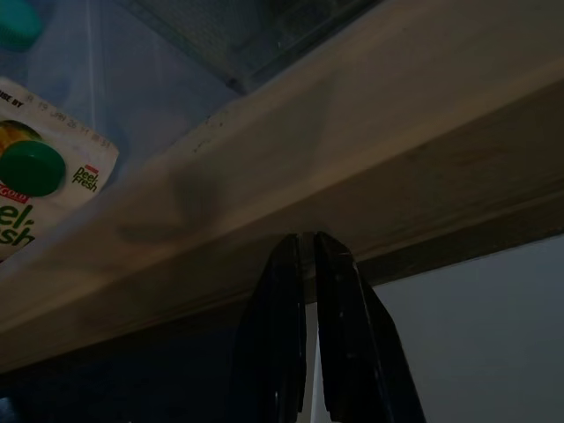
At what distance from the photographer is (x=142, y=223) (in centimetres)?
12.1

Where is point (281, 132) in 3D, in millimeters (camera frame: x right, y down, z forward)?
(-1, -20, 92)

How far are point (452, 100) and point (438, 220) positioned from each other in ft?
0.111

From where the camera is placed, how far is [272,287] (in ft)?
0.263

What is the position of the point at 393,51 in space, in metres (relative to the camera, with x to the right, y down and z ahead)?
(0.023, -0.033, 0.076)

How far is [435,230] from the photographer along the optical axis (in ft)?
0.329

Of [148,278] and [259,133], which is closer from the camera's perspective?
[259,133]

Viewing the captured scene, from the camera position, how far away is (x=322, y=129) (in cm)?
8.9

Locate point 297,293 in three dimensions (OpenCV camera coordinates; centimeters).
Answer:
(0.3, 1.9, 8.0)

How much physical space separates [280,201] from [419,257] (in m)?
0.045

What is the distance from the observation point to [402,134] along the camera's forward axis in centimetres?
8.4

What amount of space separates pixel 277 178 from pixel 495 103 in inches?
2.15

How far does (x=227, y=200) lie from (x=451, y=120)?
0.064m

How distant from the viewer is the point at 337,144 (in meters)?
0.090

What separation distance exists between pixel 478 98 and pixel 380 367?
5.9 cm

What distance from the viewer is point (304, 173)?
9.6cm

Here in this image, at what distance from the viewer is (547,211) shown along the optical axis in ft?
0.290

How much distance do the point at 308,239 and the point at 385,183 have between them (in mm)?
29

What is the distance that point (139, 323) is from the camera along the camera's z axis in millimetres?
167

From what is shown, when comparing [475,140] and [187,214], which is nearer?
[475,140]
